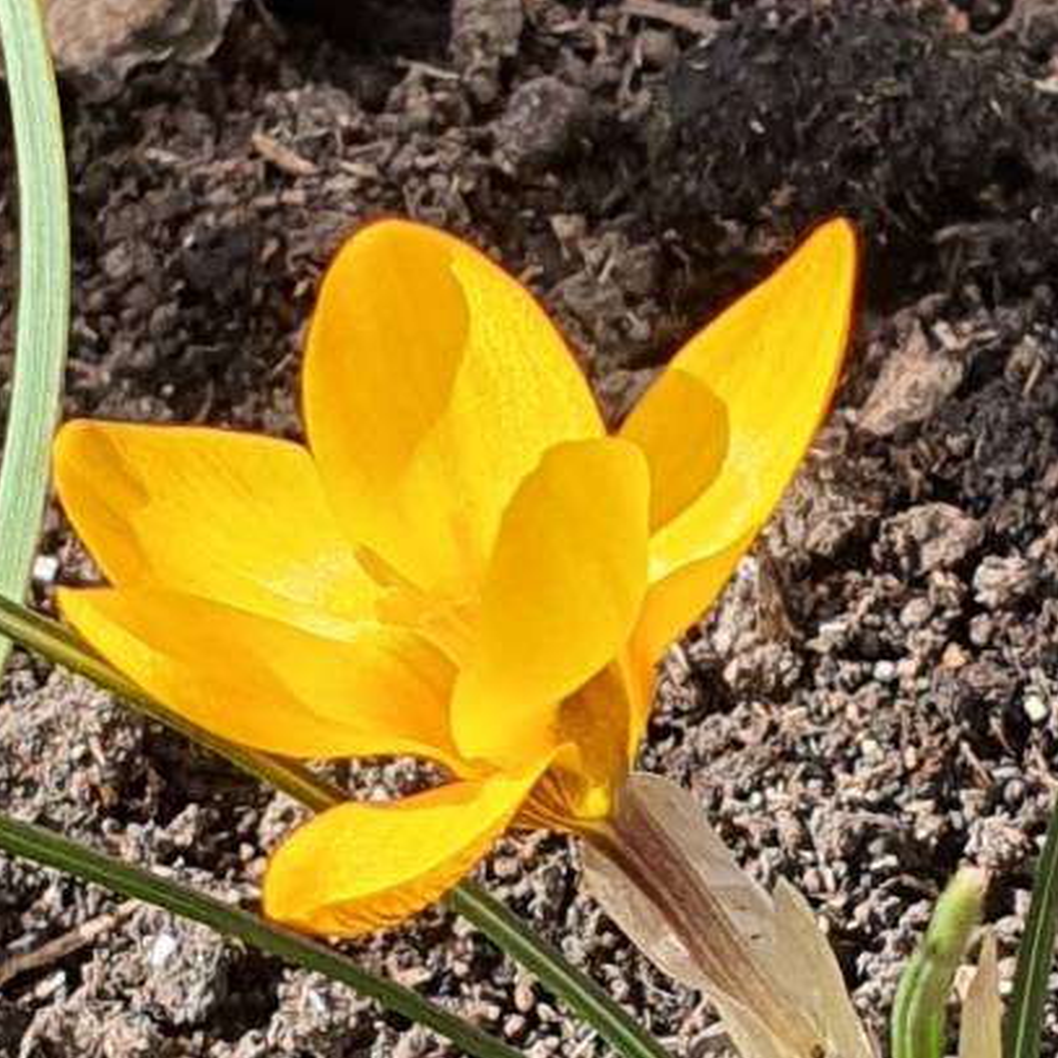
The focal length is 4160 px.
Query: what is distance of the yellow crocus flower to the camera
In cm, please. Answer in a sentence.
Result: Judging by eye, the yellow crocus flower is 24.8 centimetres from the camera.
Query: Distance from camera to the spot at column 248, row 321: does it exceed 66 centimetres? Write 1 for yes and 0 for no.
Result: 0
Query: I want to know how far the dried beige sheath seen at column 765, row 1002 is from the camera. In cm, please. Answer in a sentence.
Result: The dried beige sheath seen at column 765, row 1002 sits 25.9 centimetres from the camera.
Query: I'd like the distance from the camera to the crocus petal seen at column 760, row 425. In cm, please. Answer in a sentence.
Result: The crocus petal seen at column 760, row 425 sits 24.4 centimetres from the camera.
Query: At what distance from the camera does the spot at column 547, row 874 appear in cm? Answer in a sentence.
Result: The distance between the lens and the spot at column 547, row 874 is 33.8 centimetres.
